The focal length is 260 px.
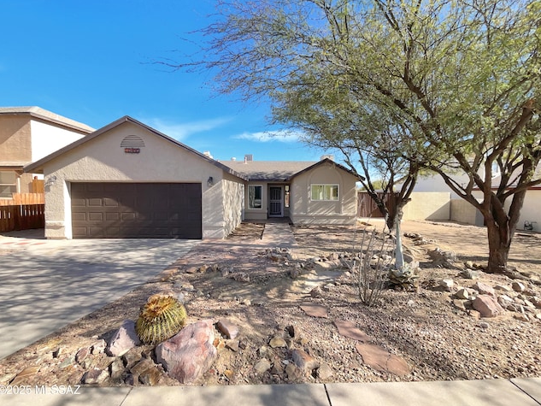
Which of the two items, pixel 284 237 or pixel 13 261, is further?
pixel 284 237

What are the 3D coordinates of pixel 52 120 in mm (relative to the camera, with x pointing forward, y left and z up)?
(16833, 14309, 5440)

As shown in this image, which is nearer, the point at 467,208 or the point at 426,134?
the point at 426,134

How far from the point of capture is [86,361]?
2.63m

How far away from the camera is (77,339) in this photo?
3.11 meters

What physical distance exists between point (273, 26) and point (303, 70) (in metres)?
1.01

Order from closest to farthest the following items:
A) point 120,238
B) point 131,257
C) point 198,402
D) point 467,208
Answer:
point 198,402
point 131,257
point 120,238
point 467,208

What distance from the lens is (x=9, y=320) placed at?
12.3 ft

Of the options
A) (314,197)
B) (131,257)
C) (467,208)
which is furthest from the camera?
(467,208)

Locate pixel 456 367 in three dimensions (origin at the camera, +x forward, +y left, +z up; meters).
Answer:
(2.61, -1.90, -1.68)

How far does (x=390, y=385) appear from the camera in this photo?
239 cm

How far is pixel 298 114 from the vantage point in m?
7.37

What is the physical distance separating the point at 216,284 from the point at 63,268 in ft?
13.8

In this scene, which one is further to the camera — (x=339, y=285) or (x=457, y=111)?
(x=339, y=285)

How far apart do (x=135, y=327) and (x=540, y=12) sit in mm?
7211

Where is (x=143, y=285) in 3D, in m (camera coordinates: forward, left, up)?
(5.17, 2.57, -1.68)

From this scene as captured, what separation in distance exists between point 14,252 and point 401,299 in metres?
10.8

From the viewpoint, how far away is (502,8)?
4360mm

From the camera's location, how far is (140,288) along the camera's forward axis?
16.5ft

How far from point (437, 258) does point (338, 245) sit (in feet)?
10.9

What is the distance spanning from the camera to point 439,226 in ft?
51.2

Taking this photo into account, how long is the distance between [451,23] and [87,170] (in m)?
11.9

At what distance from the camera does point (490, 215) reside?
236 inches
